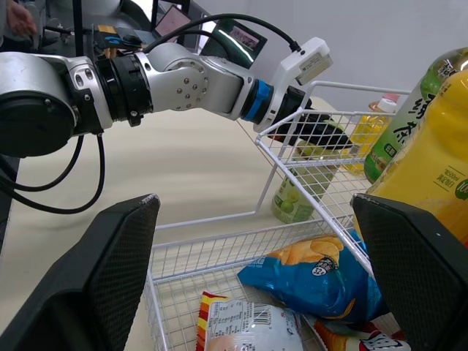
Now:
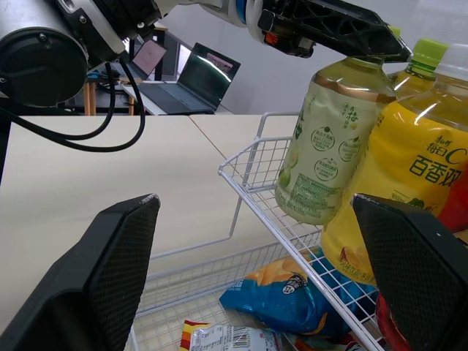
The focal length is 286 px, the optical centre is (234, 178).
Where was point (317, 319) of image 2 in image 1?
[345, 304]
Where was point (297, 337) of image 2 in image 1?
[316, 320]
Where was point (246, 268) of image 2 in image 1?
[267, 246]
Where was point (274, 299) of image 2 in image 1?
[301, 279]
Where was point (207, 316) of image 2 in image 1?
[224, 289]
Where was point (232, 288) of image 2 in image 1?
[252, 265]
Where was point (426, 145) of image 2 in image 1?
out of view
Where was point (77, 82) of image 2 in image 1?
moved
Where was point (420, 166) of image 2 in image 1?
out of view
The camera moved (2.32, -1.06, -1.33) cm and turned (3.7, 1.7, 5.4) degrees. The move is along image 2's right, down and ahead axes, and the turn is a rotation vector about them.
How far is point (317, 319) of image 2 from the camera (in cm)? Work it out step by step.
Same point in image 1: (345, 304)
Lens distortion: small
With the camera's turn undone = (345, 304) rotated by (-3.7, -1.7, -5.4) degrees = (351, 314)
Shift in x = 351 - 317 = 34 px
Pixels from centre = 351 - 234 = 117 px
Depth = (focal length * move right - pixels from centre * move ahead) / shift = (286 * 2.32 - 117 * (-1.33)) / 34 = (663.52 - (-155.61)) / 34 = 819.13 / 34 = 24.1 cm
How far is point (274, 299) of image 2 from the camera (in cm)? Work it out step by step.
Same point in image 1: (301, 279)
Lens distortion: small
With the camera's turn undone = (301, 279) rotated by (-3.7, -1.7, -5.4) degrees = (304, 293)
Shift in x = 304 - 274 = 30 px
Pixels from centre = 304 - 234 = 70 px
Depth = (focal length * move right - pixels from centre * move ahead) / shift = (286 * 2.32 - 70 * (-1.33)) / 30 = (663.52 - (-93.1)) / 30 = 756.62 / 30 = 25.2 cm
